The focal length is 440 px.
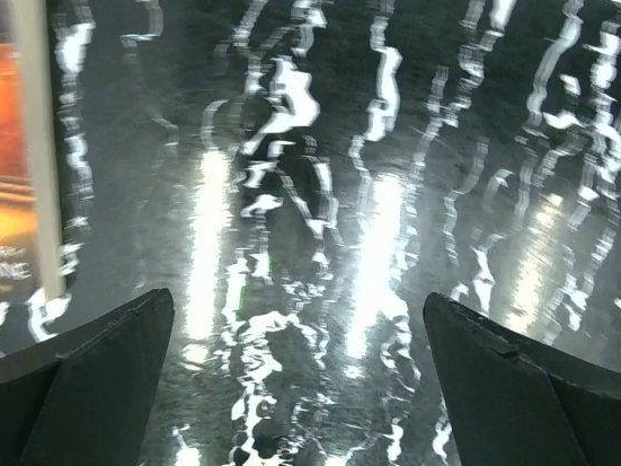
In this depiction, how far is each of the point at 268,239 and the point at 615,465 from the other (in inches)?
8.86

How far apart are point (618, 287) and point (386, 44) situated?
21.9 cm

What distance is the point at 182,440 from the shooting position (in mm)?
302

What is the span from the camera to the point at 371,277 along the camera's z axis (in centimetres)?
28.1

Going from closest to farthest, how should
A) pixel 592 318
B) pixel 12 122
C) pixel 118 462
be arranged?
1. pixel 118 462
2. pixel 12 122
3. pixel 592 318

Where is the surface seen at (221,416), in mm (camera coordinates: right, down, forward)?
(-62, 127, 299)

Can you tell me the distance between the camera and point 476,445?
10.6 centimetres

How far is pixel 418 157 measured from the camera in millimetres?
266

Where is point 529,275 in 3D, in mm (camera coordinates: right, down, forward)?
(142, 28, 286)

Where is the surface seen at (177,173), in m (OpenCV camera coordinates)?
(-0.079, -0.036, 0.262)

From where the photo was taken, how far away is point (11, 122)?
0.761 feet

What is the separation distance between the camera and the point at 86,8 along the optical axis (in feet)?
0.792

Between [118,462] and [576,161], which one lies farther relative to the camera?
[576,161]

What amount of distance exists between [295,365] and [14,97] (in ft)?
0.740

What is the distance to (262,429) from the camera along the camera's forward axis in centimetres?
30.2

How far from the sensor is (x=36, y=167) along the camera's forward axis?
0.242 metres

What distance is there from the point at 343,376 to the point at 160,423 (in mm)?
131

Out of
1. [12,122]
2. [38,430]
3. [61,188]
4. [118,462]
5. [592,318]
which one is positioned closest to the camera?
[38,430]

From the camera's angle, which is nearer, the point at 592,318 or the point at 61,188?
the point at 61,188

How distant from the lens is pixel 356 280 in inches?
11.08

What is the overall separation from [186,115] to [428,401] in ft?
0.806

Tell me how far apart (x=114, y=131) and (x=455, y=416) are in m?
0.233
